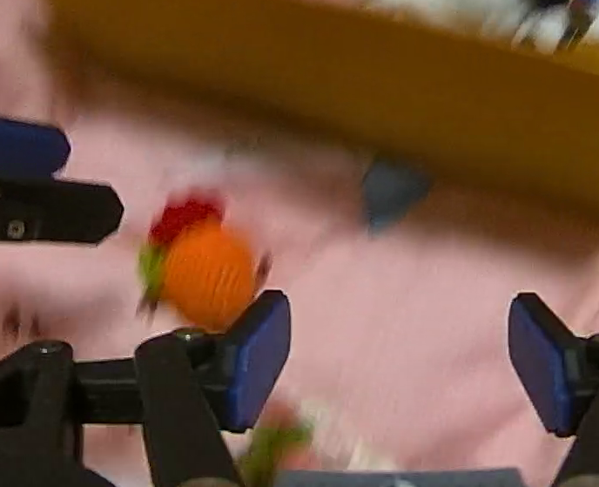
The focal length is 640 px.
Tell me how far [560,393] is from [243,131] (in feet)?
0.822

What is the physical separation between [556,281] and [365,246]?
8.7cm

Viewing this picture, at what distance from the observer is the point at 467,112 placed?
22.9cm

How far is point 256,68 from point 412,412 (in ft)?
0.518

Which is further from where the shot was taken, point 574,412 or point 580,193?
point 580,193

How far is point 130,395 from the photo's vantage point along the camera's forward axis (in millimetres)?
93

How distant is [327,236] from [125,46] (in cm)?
14.0

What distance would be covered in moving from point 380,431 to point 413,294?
0.203 feet

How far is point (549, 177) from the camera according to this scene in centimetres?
24.8

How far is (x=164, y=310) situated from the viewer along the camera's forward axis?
11.84 inches

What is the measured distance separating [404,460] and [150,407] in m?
0.198

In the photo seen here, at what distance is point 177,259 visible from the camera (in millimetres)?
279

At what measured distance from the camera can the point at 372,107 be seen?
25.9 cm

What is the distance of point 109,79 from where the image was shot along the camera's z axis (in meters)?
0.360

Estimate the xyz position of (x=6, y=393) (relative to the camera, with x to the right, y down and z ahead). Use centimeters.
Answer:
(-4.2, 2.2, 8.4)

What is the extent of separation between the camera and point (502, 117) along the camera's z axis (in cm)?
22.0

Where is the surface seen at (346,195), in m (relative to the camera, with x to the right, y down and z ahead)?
(0.022, -0.022, 0.304)

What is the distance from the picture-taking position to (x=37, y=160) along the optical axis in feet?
0.666

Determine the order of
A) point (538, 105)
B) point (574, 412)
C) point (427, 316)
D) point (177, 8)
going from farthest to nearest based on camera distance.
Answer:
point (427, 316) > point (177, 8) > point (538, 105) > point (574, 412)

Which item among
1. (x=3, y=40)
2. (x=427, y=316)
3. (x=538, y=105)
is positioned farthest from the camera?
(x=3, y=40)

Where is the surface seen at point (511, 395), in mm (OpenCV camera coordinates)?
(85, 64, 255)

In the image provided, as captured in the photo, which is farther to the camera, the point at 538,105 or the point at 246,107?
the point at 246,107

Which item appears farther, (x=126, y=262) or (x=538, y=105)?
(x=126, y=262)
